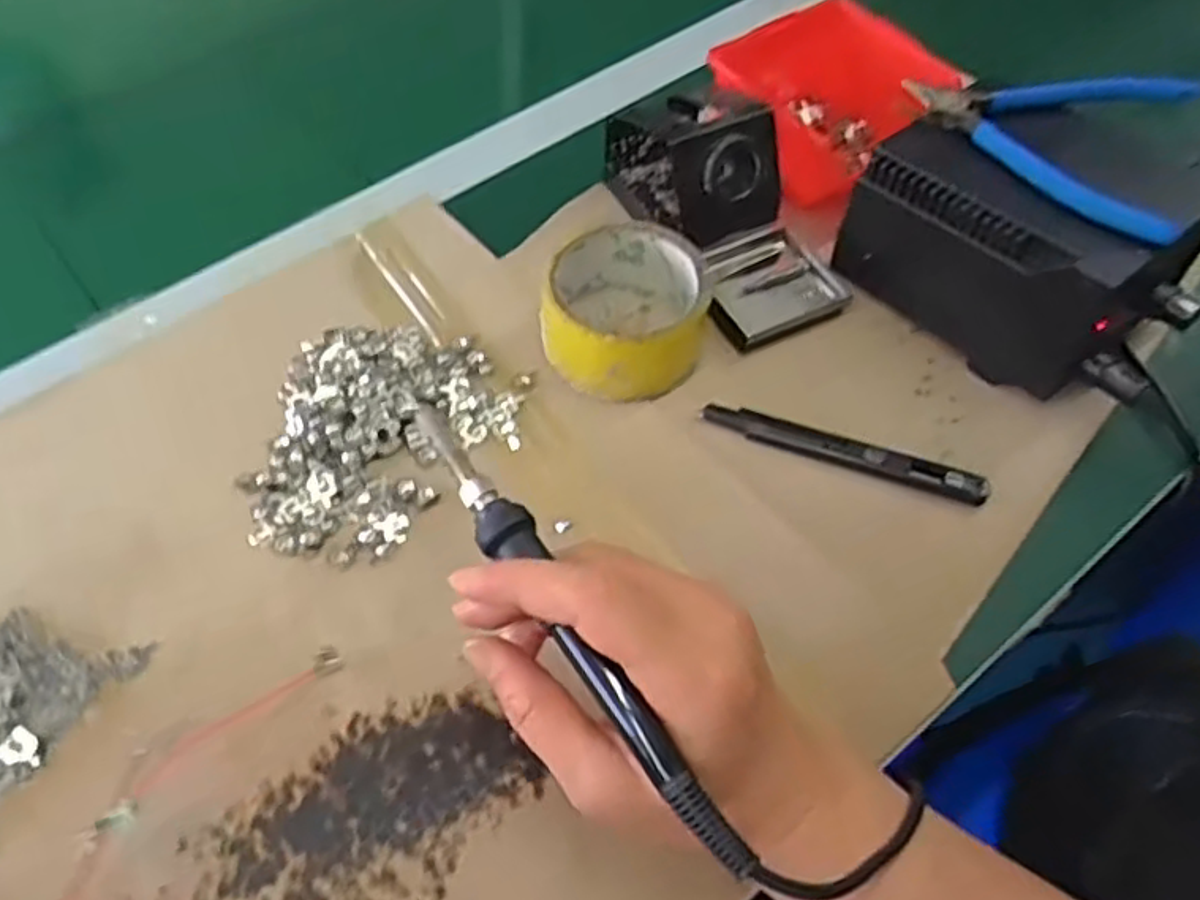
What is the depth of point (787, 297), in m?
0.494
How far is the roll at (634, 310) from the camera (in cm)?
47.3
